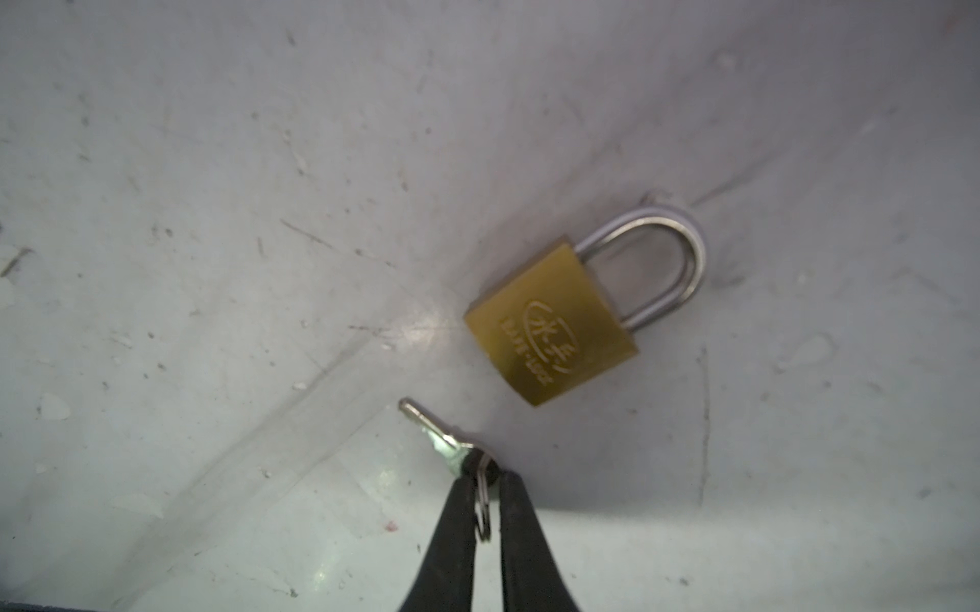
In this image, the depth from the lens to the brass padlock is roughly 6cm.
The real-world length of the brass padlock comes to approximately 4cm.
